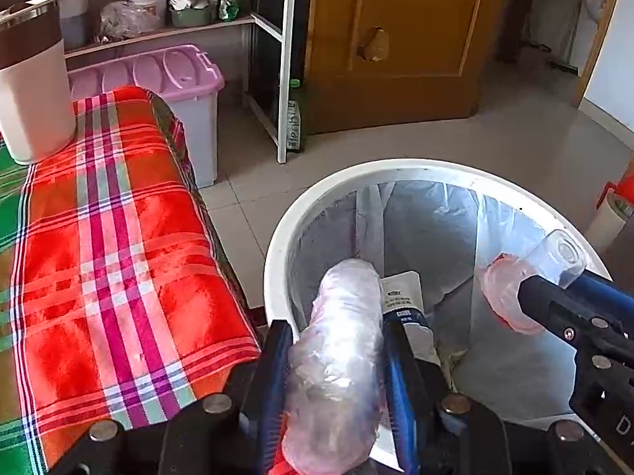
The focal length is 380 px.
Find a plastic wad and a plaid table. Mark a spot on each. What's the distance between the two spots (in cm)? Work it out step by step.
Plastic wad: at (337, 363), depth ≈ 9.7 cm
Plaid table: at (48, 252), depth ≈ 19.3 cm
Offset in the image plane ≈ 18.3 cm
Depth offset = 19.3 − 9.7 = 9.6 cm
Straight-line distance = √(offset in the image plane² + depth offset²) = √(18.3² + 9.6²) = 20.7 cm
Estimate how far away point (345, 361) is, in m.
0.098
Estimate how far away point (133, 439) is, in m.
0.067
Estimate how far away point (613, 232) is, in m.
0.781
